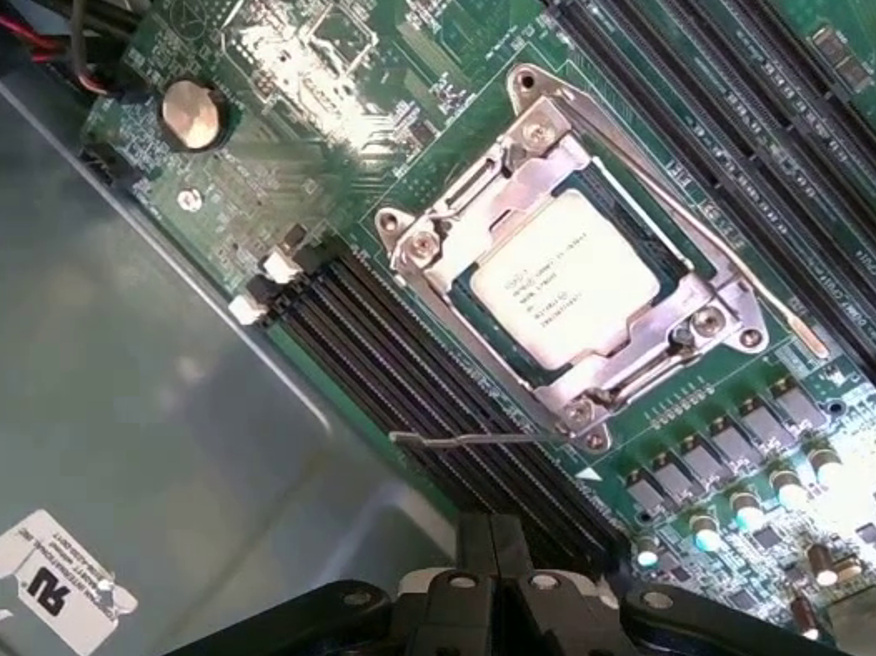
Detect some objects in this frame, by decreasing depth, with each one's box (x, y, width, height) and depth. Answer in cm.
1. black RAM slot: [280, 248, 348, 325]; 21.1 cm
2. cylindrical capacitor: [635, 536, 24, 33]; 21.1 cm
3. cylindrical capacitor: [789, 596, 30, 43]; 20.7 cm
4. cylindrical capacitor: [689, 514, 34, 39]; 20.1 cm
5. cylindrical capacitor: [806, 543, 32, 43]; 19.9 cm
6. cylindrical capacitor: [731, 491, 33, 40]; 19.5 cm
7. cylindrical capacitor: [771, 470, 37, 41]; 18.7 cm
8. cylindrical capacitor: [808, 446, 38, 40]; 18.2 cm
9. metal CPU socket bracket: [375, 65, 394, 386]; 17.6 cm

